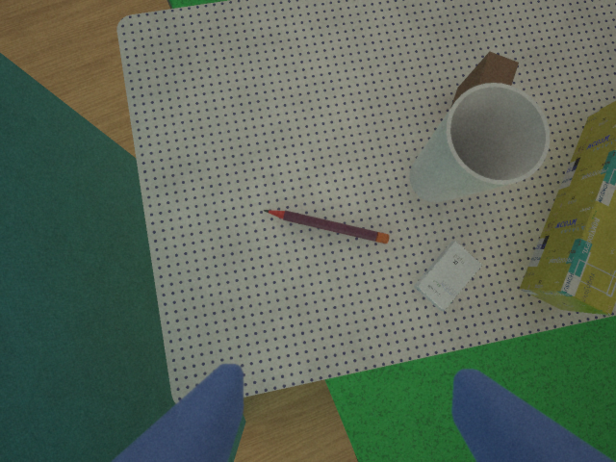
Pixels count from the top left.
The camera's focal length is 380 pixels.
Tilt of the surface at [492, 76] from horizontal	0 deg
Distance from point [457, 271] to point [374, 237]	8.3 centimeters
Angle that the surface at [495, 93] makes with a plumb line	5 deg
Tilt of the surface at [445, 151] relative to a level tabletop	85 deg
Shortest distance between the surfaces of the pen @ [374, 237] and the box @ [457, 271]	4.6 centimeters
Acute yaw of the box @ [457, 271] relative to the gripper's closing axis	49 deg
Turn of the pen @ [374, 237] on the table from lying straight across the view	13 deg
